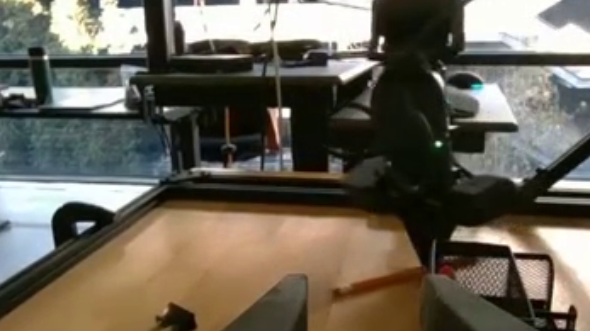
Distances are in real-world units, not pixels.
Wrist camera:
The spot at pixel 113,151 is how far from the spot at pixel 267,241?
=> 119.1 inches
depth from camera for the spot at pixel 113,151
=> 136.3 inches
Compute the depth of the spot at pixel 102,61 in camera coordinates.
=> 130.5 inches
